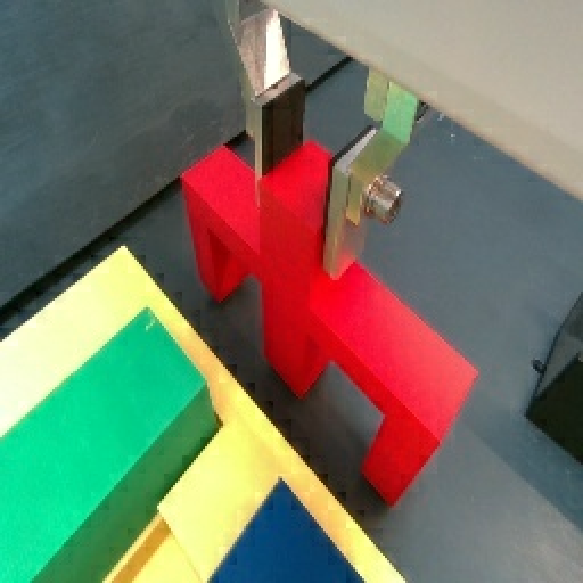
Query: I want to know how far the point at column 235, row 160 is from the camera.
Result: 19.9 centimeters.
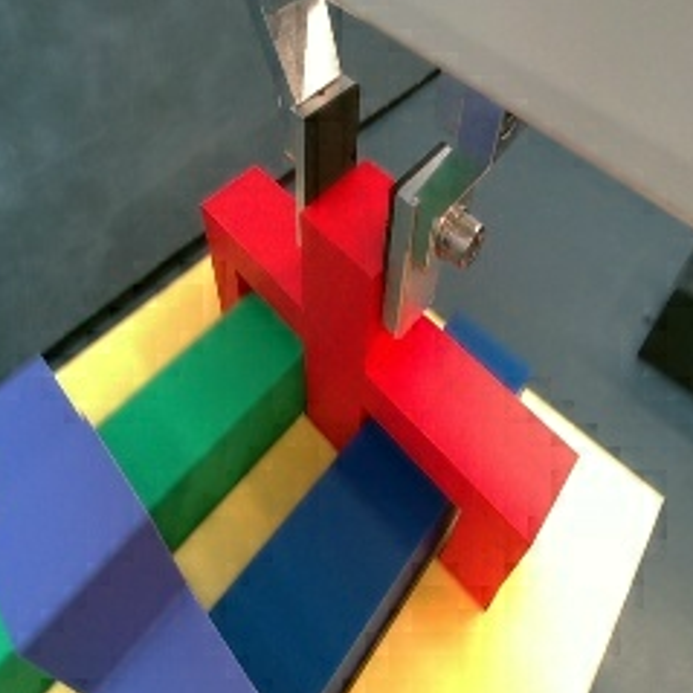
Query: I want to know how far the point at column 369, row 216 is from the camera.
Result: 14.2 centimeters.
